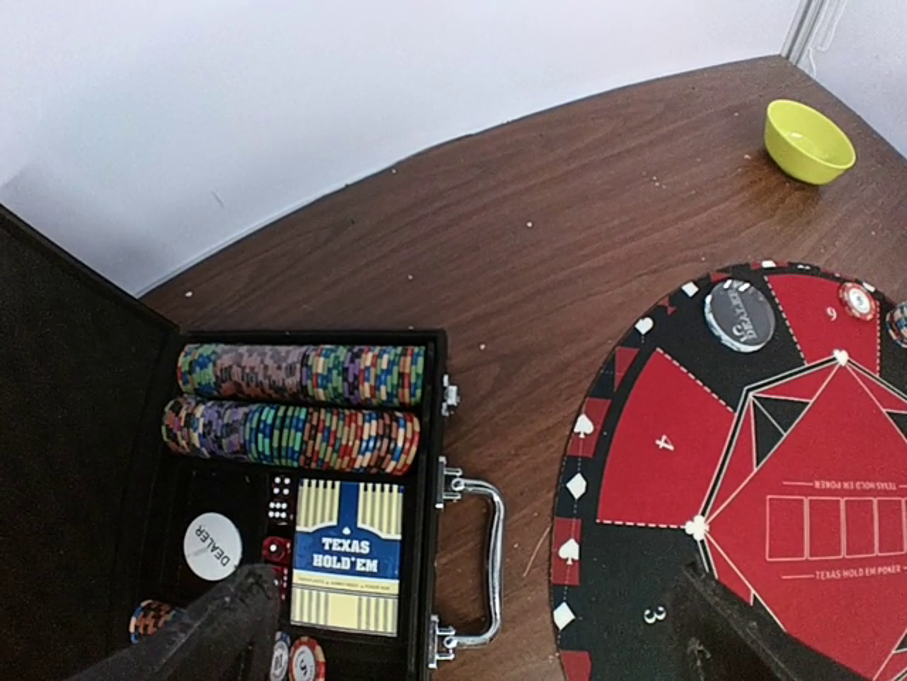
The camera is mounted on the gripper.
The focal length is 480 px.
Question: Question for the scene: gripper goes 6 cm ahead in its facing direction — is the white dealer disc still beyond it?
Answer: yes

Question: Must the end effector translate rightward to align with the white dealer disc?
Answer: no

